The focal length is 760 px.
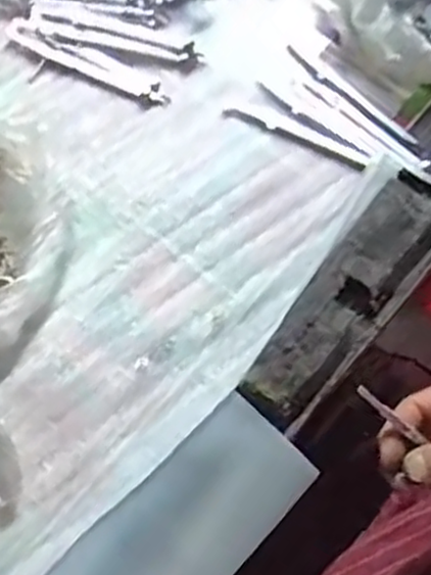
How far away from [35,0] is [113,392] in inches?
11.52

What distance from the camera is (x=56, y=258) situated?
0.479 metres

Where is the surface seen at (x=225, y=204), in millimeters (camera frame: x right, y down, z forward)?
(6, -55, 526)

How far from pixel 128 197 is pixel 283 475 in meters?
0.211

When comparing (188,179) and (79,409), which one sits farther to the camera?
(188,179)

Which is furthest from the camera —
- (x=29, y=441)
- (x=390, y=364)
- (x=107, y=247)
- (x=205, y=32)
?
(x=390, y=364)

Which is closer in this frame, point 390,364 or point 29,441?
point 29,441

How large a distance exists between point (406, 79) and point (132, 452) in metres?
0.327

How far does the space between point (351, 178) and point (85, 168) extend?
0.181m

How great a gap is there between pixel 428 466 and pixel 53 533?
0.698 feet

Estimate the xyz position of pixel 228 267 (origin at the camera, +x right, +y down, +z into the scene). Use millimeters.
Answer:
(8, -13, 512)

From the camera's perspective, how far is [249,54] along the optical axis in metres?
0.574

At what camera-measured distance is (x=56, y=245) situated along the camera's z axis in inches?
18.85

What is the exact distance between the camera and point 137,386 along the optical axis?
466 mm

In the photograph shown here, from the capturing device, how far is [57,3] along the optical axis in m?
0.559

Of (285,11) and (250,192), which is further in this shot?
(285,11)

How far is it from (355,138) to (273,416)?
0.208 m

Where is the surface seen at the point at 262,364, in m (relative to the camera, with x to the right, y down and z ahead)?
(0.029, 0.047, 0.466)

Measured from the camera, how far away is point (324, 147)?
548mm

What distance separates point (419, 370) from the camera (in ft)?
2.156

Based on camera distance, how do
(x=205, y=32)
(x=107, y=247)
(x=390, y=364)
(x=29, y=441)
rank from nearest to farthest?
(x=29, y=441), (x=107, y=247), (x=205, y=32), (x=390, y=364)

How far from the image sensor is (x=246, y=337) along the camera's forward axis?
1.595ft

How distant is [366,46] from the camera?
55.6cm
